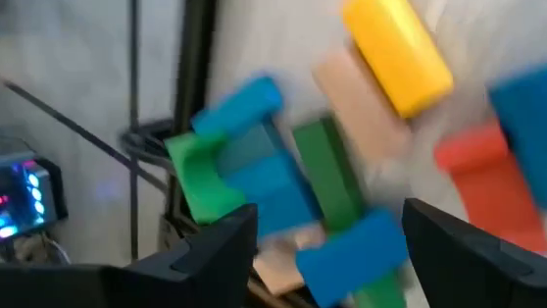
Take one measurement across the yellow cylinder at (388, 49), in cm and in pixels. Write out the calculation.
Actual size ≈ 3.2 cm
Edge pixels: (365, 63), (425, 27)
Size in the image = √((425 - 365)² + (63 - 27)²) = 70 px
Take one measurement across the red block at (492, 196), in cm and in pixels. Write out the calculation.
Actual size ≈ 2.9 cm
Edge pixels: (466, 209), (525, 182)
Size in the image = √((525 - 466)² + (209 - 182)²) = 65 px
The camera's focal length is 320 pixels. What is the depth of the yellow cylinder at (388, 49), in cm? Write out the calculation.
Depth = focal length × actual size / size in the image = 320 × 3.2 / 70 = 14.6 cm
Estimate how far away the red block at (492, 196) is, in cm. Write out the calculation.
Depth = focal length × actual size / size in the image = 320 × 2.9 / 65 = 14.3 cm
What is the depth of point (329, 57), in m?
0.165
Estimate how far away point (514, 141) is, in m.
0.135
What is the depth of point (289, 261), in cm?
22.4
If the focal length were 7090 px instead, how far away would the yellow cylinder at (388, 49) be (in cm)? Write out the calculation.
Depth = focal length × actual size / size in the image = 7090 × 3.2 / 70 = 324.1 cm
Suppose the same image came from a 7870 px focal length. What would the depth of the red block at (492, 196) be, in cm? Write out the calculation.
Depth = focal length × actual size / size in the image = 7870 × 2.9 / 65 = 351.1 cm
